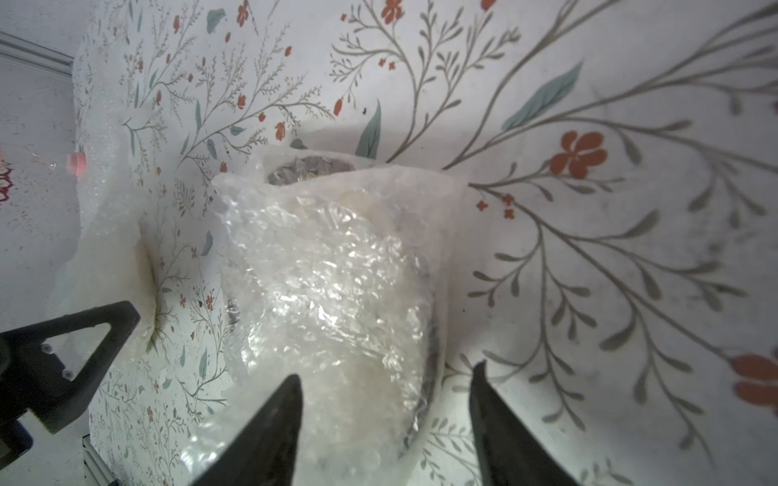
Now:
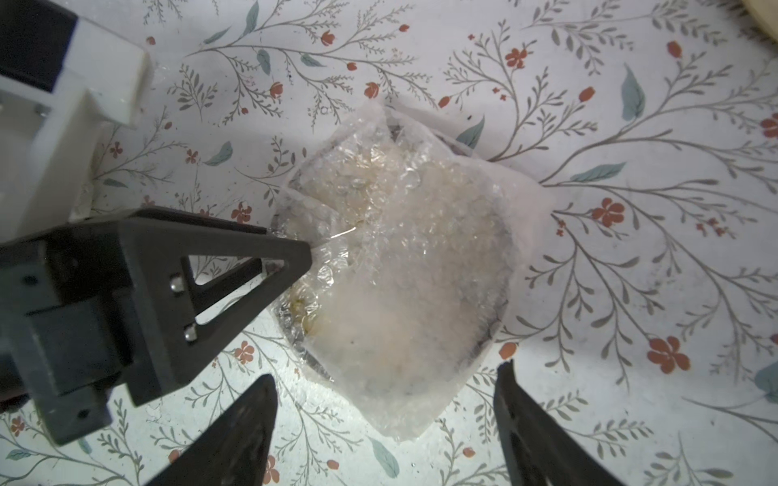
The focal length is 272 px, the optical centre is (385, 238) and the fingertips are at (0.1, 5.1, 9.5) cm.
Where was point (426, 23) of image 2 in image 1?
[304, 31]
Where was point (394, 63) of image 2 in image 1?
[290, 92]
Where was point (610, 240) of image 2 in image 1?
[594, 198]
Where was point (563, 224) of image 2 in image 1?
[510, 200]
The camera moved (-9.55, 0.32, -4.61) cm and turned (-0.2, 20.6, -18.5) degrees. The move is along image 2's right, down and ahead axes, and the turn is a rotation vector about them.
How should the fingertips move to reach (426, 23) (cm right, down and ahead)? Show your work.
Match in image 1: (304, 31)
Lens distortion: small
Corrected for the turn = (304, 31) rotated by (0.2, -20.6, 18.5) degrees = (269, -34)
Shift in x = 269 - 426 = -157 px
Pixels from centre = 269 - 385 = -116 px
Depth = (focal length · move right - pixels from centre · move ahead) / shift = (272 · (-9.55) - (-116) · (-4.61)) / (-157) = (-2597.6 - 534.76) / (-157) = -3132.36 / (-157) = 20.0 cm
Right of the camera ≈ 3.0 cm
Down from the camera ≈ -14.7 cm
From the fingertips = (right, down, depth) - fingertips = (3.0, -14.7, 20.0) - (0.1, 5.1, 9.5) = (2.9, -19.8, 10.5) cm
If I closed now, would that point be between the fingertips? no
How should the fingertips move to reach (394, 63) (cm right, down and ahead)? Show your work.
Match in image 1: (290, 92)
Lens distortion: small
Corrected for the turn = (290, 92) rotated by (0.2, -20.6, 18.5) degrees = (228, 20)
Shift in x = 228 - 394 = -166 px
Pixels from centre = 228 - 385 = -157 px
Depth = (focal length · move right - pixels from centre · move ahead) / shift = (272 · (-9.55) - (-157) · (-4.61)) / (-166) = (-2597.6 - 723.77) / (-166) = -3321.37 / (-166) = 20.0 cm
Right of the camera ≈ 0.7 cm
Down from the camera ≈ -12.0 cm
From the fingertips = (right, down, depth) - fingertips = (0.7, -12.0, 20.0) - (0.1, 5.1, 9.5) = (0.6, -17.1, 10.5) cm
If I closed now, would that point be between the fingertips? no
